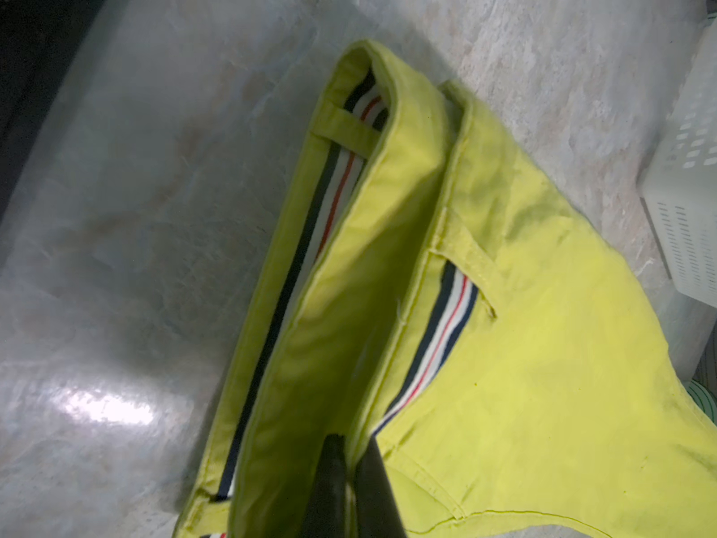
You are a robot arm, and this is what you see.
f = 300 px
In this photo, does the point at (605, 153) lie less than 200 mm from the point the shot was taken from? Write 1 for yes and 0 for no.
0

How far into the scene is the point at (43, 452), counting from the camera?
98 mm

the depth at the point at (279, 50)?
113 mm

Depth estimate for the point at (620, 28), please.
233 mm

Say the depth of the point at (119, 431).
109 mm

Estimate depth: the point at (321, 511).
63 mm

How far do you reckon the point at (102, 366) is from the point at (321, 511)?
93 mm

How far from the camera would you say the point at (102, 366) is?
103 mm

